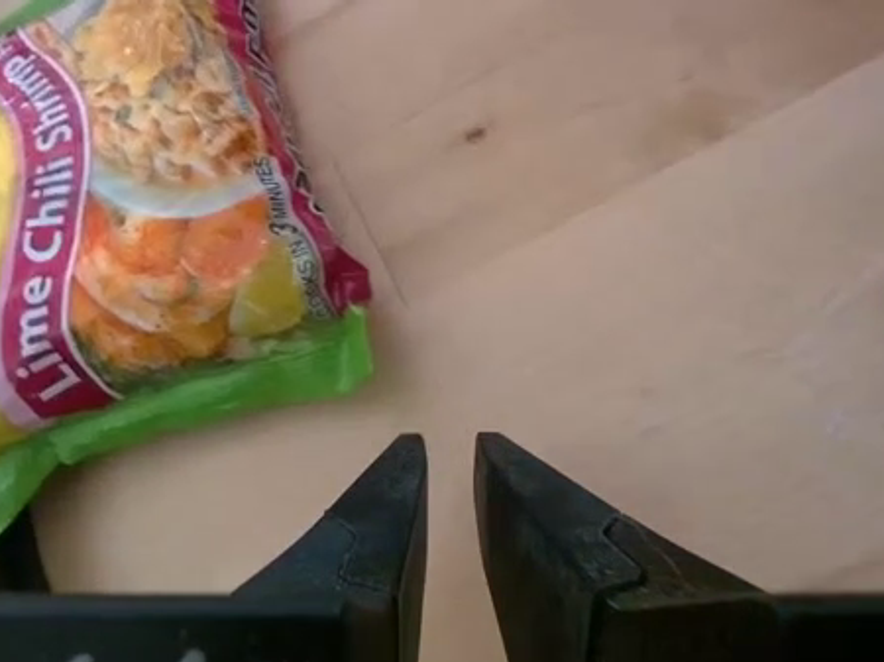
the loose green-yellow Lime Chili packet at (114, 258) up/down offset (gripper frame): Up by 3.1 cm.
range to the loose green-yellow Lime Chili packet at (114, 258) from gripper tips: 8.1 cm.
